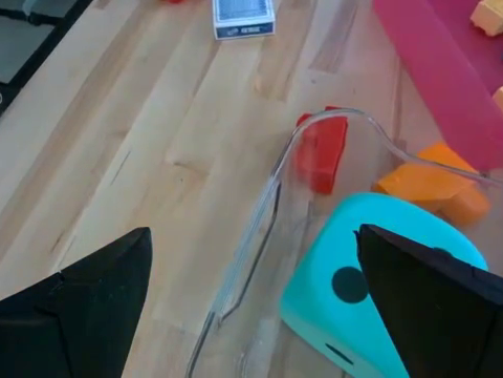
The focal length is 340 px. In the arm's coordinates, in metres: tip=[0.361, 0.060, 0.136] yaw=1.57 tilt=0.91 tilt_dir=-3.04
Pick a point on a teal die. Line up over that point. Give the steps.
Teal die: pixel (329, 313)
Going straight down, the gripper lands at: (273, 324)
Gap right in the image ≈ 0.027 m
Gap up in the image ≈ -0.009 m (measured parallel to the ground, though from here the point appears above the landing spot)
Image right, in the arm's axes = (cos(yaw), sin(yaw)) = (cos(1.57), sin(1.57)) = (0.001, 1.000)
Image up, in the arm's axes = (-sin(yaw), cos(yaw)) = (-1.000, 0.001)
Move = gap right × image right + gap up × image up = 0.027 × (0.001, 1.000) + (-0.009) × (-1.000, 0.001) = (0.009, 0.027) m
Goal = tip + move = (0.361, 0.060) + (0.009, 0.027) = (0.370, 0.087) m
Distance to move = √(0.009² + 0.027²) = 0.028 m
Lined up before the move (within 0.02 m)? 0.028 ≥ 0.02, so no
